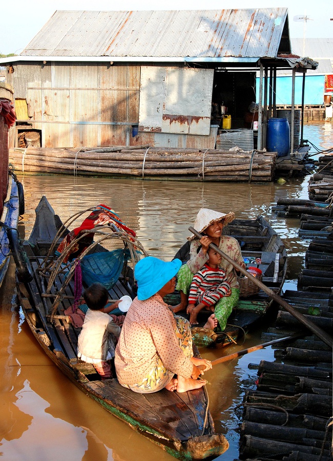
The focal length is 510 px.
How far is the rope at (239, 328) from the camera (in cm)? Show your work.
Endpoints: (229, 323), (243, 343)
True size ~ 23.6 cm
Apparent size = sqrt((243 - 229)**2 + (343 - 323)**2) = 24 px
Distance = focal length * true size / apparent size = 510 * 23.6 / 24 = 501.5 cm
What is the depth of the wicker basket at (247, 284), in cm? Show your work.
Endpoints: (251, 267), (250, 296)
True size ~ 31.2 cm
Apparent size = sqrt((251 - 250)**2 + (296 - 267)**2) = 29 px
Distance = focal length * true size / apparent size = 510 * 31.2 / 29 = 548.7 cm
